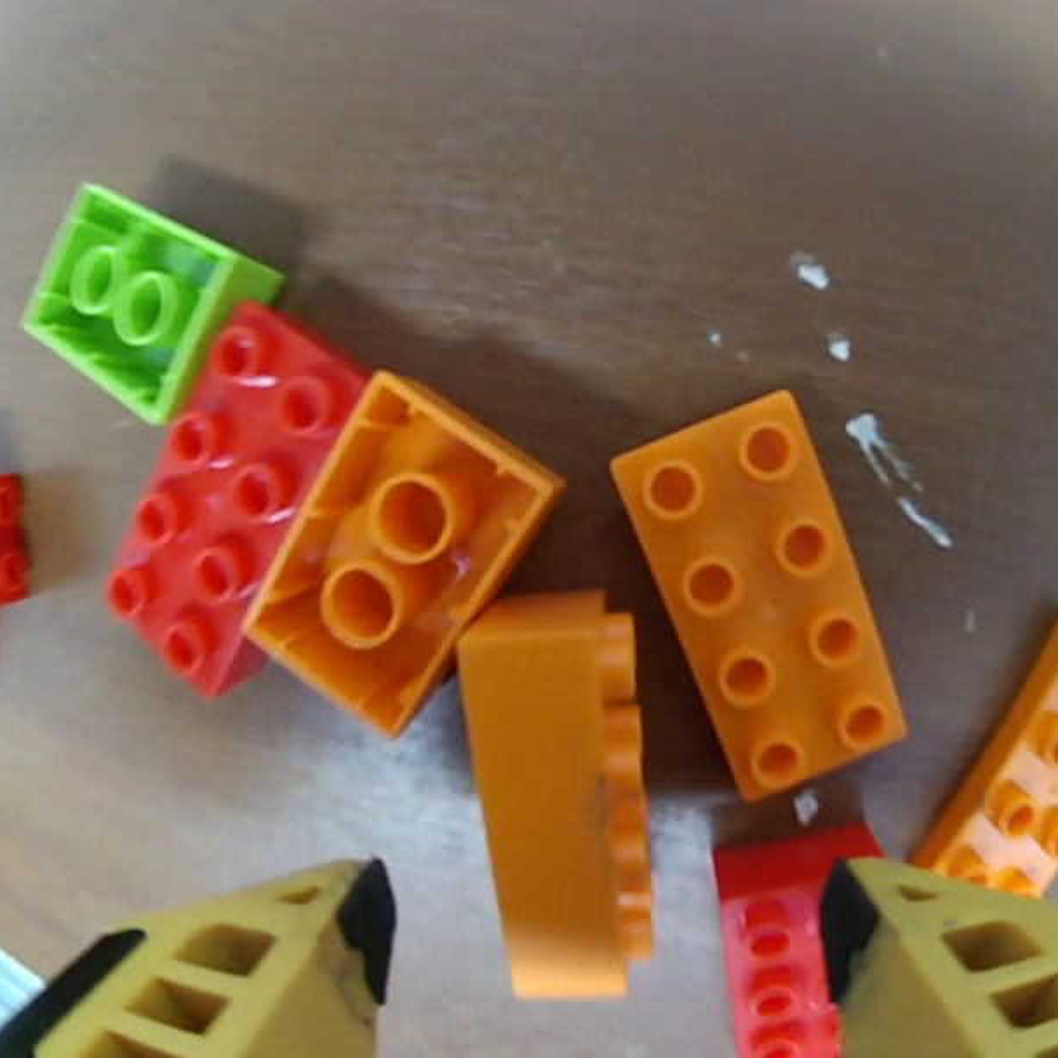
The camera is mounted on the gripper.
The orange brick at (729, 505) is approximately 31 mm in width.
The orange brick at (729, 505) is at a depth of 113 mm.
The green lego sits 102 mm from the camera.
